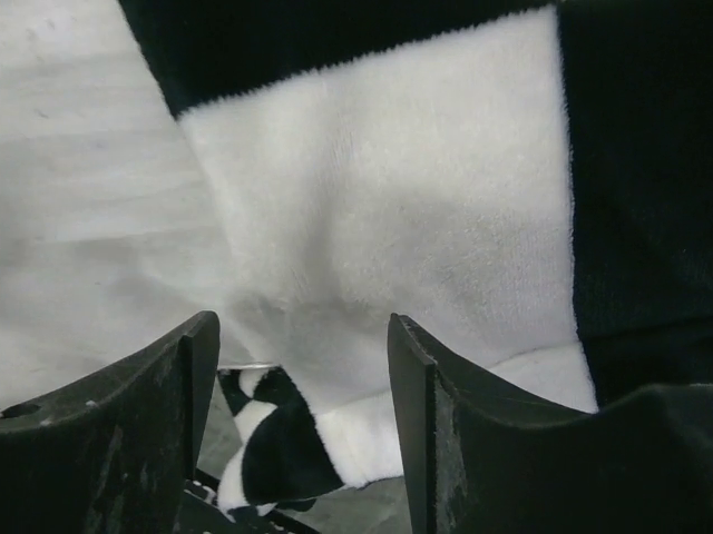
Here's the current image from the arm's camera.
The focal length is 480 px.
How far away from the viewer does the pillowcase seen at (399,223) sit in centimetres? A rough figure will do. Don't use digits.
fifteen centimetres

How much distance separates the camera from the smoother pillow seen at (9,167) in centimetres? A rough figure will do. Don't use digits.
fifteen centimetres

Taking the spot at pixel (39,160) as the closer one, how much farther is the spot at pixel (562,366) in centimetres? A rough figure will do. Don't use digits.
three centimetres

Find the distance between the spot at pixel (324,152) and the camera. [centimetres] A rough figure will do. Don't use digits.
fourteen centimetres

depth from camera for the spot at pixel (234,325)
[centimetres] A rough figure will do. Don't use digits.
seventeen centimetres

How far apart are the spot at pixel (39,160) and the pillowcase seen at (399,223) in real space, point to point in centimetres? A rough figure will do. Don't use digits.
twelve centimetres

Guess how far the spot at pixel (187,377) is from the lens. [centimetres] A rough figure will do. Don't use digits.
eleven centimetres

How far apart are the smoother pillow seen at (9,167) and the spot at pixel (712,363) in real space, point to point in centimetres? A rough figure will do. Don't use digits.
twenty-four centimetres

